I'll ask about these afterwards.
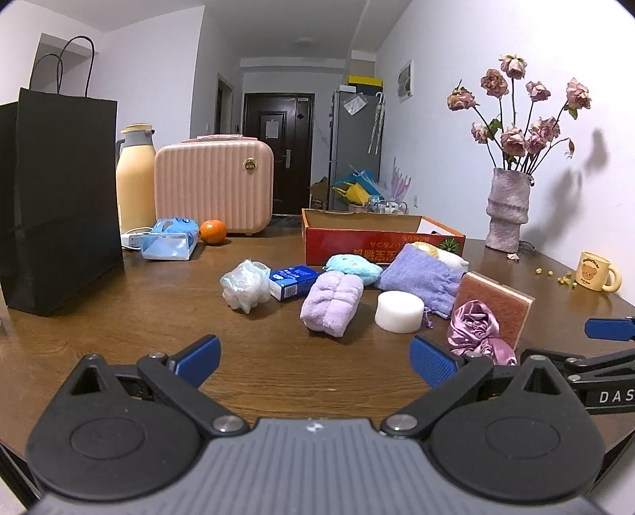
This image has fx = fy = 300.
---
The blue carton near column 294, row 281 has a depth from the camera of 0.414 m.
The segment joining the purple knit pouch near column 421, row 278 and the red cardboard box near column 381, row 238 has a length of 0.153 m.
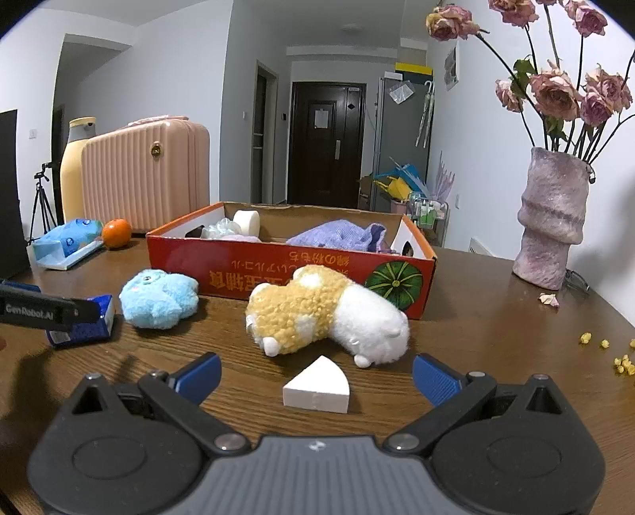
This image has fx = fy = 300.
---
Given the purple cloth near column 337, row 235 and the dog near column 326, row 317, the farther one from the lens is the purple cloth.
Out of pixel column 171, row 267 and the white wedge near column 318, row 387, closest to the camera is the white wedge near column 318, row 387.
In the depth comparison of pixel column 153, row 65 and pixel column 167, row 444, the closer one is pixel column 167, row 444.
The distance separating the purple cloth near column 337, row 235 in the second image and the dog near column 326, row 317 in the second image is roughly 0.130 m.
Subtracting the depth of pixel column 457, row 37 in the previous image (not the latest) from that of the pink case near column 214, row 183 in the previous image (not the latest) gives -0.526 m.
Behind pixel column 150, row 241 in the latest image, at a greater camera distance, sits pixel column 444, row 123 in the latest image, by 1.683 m.
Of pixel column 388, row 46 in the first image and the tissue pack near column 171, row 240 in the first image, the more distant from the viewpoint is pixel column 388, row 46 in the first image.
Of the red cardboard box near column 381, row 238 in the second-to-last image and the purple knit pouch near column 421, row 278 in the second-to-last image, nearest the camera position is the purple knit pouch.
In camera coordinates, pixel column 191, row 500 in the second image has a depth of 0.037 m.
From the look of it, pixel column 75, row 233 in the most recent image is 0.398 m from the camera.
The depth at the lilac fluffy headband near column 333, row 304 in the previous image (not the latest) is 0.328 m.
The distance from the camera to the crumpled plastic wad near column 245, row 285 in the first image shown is 0.352 m.
